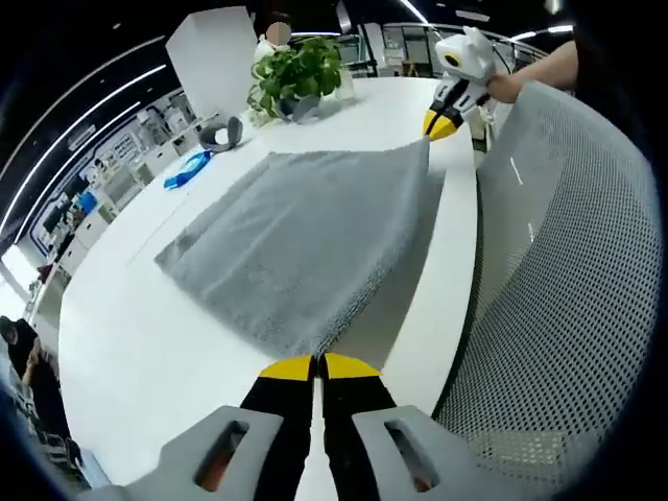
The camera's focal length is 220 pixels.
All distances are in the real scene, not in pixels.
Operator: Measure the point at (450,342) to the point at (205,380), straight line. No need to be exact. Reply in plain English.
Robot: The real-world distance between the point at (450,342) and the point at (205,380) is approximately 9 inches.
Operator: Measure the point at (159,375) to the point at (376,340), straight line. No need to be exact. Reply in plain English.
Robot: The real-world distance between the point at (159,375) and the point at (376,340) is approximately 10 inches.
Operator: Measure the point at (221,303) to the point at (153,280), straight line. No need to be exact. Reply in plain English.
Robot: The real-world distance between the point at (221,303) and the point at (153,280) is approximately 7 inches.
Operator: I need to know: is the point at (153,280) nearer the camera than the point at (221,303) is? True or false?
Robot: false
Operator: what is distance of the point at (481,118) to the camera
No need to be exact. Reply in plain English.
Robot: The point at (481,118) is at a depth of 27 inches.
